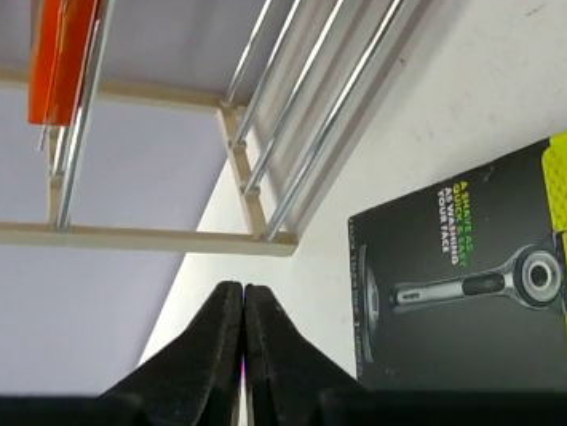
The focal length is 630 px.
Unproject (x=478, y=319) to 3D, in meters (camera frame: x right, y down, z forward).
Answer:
(0.075, 0.041, 0.249)

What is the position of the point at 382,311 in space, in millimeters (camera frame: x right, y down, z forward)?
(47, 47, 304)

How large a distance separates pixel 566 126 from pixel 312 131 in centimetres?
23.0

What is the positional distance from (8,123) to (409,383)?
46.3 centimetres

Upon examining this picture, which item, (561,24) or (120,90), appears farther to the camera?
(120,90)

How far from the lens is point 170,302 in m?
0.832

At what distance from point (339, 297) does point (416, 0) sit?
0.202m

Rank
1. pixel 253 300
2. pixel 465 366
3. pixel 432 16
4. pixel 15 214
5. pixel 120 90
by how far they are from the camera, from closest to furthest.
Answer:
pixel 253 300 → pixel 465 366 → pixel 432 16 → pixel 120 90 → pixel 15 214

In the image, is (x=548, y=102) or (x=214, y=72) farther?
(x=214, y=72)

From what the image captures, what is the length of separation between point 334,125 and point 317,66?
7.7cm

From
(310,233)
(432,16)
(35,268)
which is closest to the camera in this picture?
(432,16)

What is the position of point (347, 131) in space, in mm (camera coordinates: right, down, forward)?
(44, -57, 445)

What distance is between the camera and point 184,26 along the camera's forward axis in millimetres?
549

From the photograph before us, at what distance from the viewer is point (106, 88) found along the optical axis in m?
0.556

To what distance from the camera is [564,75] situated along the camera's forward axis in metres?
0.288

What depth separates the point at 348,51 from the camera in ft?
1.463

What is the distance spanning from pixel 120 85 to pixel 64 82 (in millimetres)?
237

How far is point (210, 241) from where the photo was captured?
479mm

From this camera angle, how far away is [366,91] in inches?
16.72

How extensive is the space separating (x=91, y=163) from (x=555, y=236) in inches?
20.54

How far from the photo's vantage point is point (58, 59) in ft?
1.057

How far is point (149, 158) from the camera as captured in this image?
66.5 centimetres

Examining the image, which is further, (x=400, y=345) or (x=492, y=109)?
(x=492, y=109)
